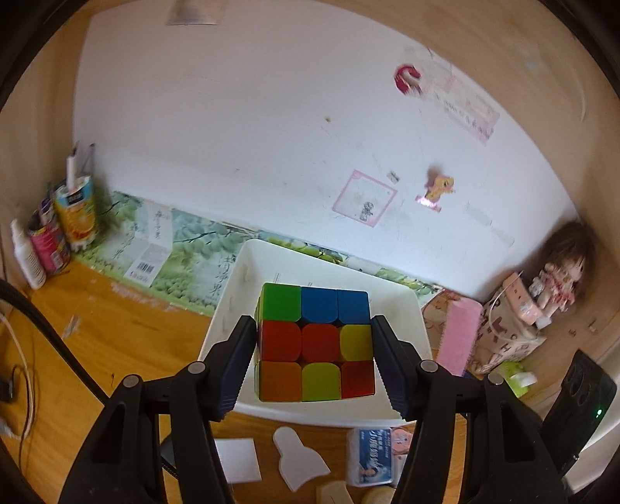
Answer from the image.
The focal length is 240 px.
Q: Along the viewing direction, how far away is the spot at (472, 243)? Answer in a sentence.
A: The spot at (472, 243) appears at a camera distance of 36.2 cm.
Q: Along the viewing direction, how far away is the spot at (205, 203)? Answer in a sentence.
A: The spot at (205, 203) appears at a camera distance of 33.4 cm.
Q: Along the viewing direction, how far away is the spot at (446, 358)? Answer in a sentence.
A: The spot at (446, 358) appears at a camera distance of 15.1 cm.
